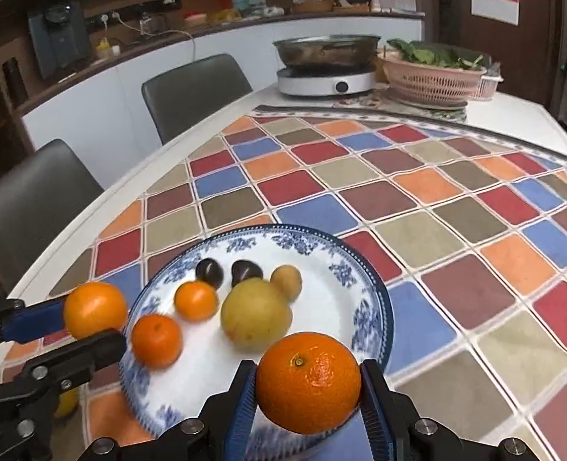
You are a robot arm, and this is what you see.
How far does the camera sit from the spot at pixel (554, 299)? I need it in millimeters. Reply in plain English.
Looking through the camera, the spot at pixel (554, 299) is about 195 mm away.
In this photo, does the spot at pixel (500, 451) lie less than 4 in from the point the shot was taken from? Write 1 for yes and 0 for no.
1
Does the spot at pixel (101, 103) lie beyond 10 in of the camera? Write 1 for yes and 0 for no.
1
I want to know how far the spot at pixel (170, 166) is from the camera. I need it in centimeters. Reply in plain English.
In this image, the depth of the spot at pixel (170, 166) is roughly 50.7 cm.
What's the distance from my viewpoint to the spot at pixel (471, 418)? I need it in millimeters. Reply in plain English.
The z-distance from the camera to the spot at pixel (471, 418) is 143 mm.
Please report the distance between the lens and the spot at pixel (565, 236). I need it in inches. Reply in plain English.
The estimated depth of the spot at pixel (565, 236) from the camera is 10.0 in.
